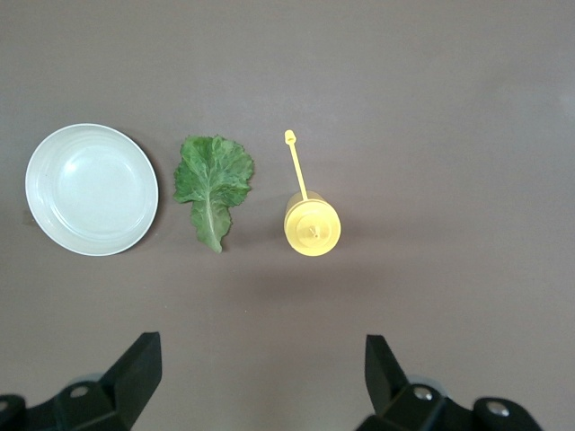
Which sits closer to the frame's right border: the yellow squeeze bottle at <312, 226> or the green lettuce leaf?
The yellow squeeze bottle

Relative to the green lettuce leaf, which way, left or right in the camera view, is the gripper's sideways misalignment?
Right

